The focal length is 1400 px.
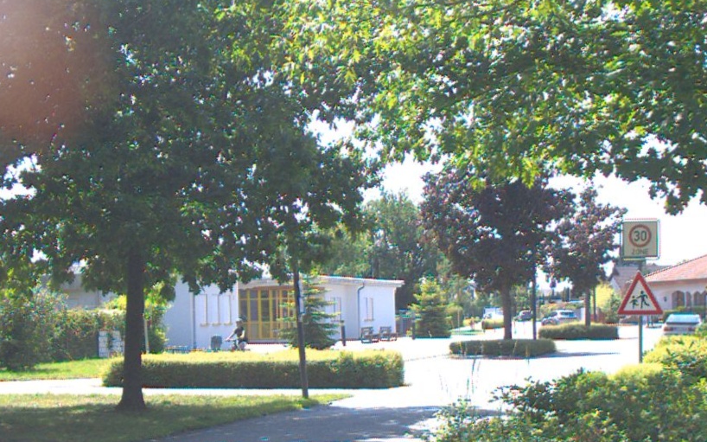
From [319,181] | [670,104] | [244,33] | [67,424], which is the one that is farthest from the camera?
[319,181]

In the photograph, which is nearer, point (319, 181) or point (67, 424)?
point (67, 424)

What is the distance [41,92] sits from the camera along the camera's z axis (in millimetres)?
20108

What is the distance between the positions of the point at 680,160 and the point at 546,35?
165 inches

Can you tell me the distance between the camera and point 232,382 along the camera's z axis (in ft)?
109

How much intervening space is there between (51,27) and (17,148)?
3.80 meters

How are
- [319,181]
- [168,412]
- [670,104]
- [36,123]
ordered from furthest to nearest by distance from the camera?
1. [319,181]
2. [168,412]
3. [36,123]
4. [670,104]

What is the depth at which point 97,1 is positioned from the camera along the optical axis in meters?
18.0

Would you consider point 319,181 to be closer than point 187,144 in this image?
No

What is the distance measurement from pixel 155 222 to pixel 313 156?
2.83 metres

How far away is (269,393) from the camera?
99.2 ft

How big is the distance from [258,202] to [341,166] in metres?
2.88

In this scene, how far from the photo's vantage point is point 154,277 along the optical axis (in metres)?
28.0

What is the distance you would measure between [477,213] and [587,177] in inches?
1525

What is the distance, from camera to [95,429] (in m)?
22.1

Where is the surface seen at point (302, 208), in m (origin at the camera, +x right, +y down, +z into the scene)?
(-0.93, -0.22, 25.51)

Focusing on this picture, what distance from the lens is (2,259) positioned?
26454mm

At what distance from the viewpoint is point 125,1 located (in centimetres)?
1768

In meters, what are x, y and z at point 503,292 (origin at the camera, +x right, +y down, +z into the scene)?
(5.85, 2.72, 55.48)

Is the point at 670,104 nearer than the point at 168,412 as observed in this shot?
Yes

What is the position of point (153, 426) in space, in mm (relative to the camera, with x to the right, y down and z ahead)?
(-3177, 3118, 21895)

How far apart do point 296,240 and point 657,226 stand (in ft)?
23.5

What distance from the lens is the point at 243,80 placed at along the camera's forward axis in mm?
26238
